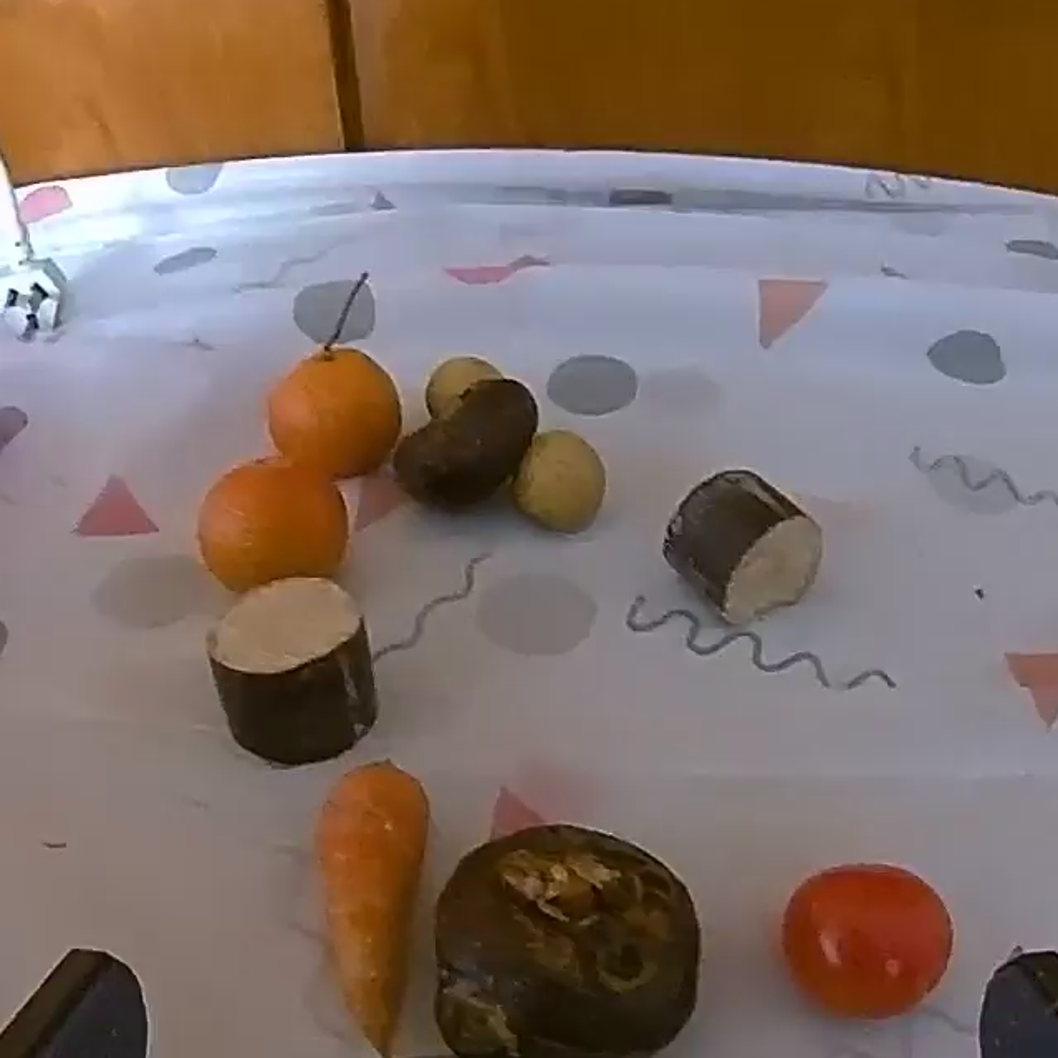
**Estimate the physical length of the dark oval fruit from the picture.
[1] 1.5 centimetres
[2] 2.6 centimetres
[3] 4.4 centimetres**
[3] 4.4 centimetres

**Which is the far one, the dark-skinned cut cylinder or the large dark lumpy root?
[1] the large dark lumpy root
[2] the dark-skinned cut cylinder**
[2] the dark-skinned cut cylinder

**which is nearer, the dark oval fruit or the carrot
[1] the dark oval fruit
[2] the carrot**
[2] the carrot

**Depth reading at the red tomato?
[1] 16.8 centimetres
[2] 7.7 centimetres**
[1] 16.8 centimetres

